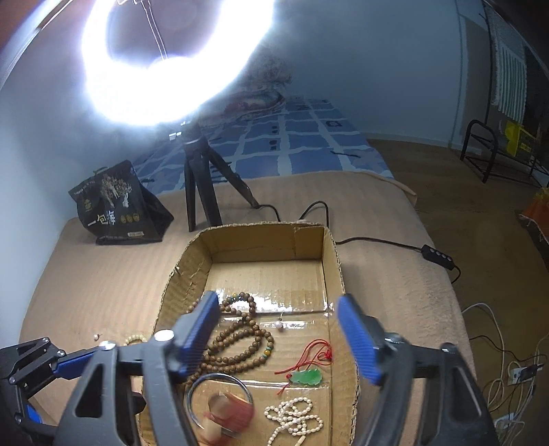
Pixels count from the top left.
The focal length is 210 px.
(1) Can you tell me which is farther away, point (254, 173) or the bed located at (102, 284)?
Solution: point (254, 173)
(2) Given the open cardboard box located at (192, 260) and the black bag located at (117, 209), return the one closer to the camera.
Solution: open cardboard box
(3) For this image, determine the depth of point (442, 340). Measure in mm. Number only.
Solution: 171
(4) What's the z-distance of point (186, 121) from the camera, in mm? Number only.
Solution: 211
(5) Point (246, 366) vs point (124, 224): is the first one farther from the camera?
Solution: No
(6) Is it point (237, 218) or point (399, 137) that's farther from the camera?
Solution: point (399, 137)
